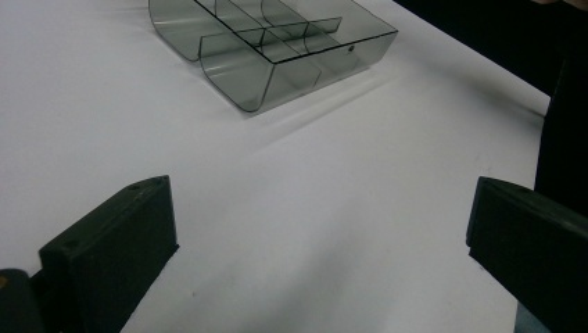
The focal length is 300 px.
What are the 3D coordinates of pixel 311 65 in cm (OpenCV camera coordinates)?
(1.2, -7.0, 20.8)

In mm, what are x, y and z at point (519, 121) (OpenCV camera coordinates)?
(283, -57, 375)

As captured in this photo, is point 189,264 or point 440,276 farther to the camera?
point 440,276

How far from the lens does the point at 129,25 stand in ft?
0.74

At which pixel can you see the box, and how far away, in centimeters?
[278,47], 26.3 centimeters

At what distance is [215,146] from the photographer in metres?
0.18

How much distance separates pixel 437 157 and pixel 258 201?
0.560 feet

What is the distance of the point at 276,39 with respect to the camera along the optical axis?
25.5 centimetres

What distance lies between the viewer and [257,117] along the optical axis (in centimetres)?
20.8

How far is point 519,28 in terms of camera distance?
501mm

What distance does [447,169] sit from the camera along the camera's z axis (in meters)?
0.25

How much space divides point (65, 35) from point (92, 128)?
8.7 centimetres

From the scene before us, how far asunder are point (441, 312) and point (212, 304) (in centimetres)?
11.9

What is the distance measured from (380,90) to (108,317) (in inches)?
11.37

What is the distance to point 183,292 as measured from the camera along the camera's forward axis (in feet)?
0.40

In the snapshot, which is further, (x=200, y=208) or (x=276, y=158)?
(x=276, y=158)

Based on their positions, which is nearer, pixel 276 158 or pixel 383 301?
pixel 383 301

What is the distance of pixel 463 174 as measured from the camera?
25.4 centimetres
